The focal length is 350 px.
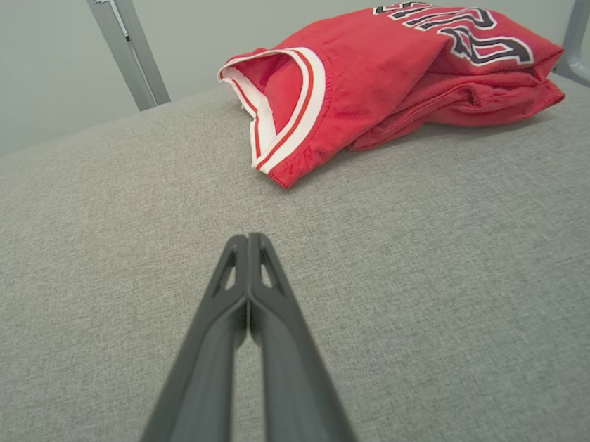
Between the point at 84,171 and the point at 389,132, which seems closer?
the point at 389,132

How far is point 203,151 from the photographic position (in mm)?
303

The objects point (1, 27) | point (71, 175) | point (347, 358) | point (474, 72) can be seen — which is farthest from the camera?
point (1, 27)

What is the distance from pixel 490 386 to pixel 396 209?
10.4 cm

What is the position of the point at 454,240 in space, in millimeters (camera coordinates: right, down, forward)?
(87, 11, 209)

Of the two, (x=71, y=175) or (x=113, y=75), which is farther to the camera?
(x=113, y=75)

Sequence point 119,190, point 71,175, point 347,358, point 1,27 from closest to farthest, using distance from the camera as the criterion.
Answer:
point 347,358 → point 119,190 → point 71,175 → point 1,27

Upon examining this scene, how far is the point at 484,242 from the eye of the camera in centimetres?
20.7

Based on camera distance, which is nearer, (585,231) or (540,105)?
(585,231)

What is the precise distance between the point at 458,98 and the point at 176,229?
212mm

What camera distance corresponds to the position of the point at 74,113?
67.6 cm

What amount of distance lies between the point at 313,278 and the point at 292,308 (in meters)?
0.124

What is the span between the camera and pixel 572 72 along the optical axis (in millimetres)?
950

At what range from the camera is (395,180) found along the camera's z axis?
0.246 m

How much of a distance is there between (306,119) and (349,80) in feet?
0.129

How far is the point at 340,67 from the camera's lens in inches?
10.35

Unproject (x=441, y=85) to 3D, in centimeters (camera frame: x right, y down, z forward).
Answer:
(9.7, -9.1, 25.0)

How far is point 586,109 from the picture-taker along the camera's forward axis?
279 mm

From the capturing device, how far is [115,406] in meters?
0.163

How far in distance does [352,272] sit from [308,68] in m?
0.168

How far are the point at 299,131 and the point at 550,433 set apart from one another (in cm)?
20.5

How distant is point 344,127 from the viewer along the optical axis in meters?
0.251

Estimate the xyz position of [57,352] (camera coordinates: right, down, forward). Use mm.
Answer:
(-137, 77, 182)
